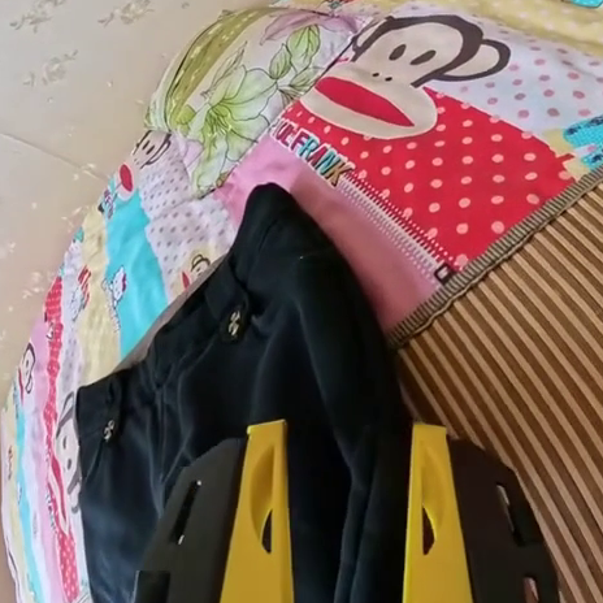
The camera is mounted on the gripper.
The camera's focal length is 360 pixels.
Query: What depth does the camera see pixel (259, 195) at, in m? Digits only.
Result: 0.309
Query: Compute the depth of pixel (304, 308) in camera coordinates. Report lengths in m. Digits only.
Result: 0.202
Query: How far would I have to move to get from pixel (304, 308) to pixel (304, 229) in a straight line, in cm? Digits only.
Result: 8.1
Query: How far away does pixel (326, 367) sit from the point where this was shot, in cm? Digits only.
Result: 17.5
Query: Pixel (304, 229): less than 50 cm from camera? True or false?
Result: true
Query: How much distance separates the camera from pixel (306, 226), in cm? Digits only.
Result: 26.5
